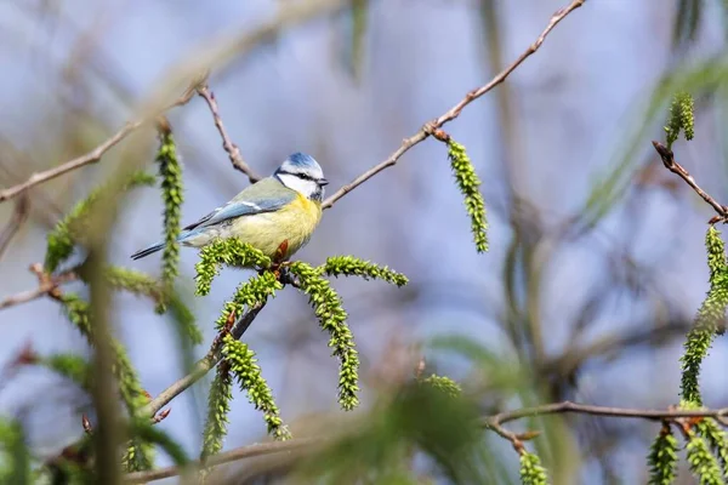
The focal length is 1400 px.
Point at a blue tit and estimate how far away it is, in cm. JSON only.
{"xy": [265, 211], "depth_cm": 74.0}
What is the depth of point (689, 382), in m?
0.454
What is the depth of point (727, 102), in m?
0.381
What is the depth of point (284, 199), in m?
0.742
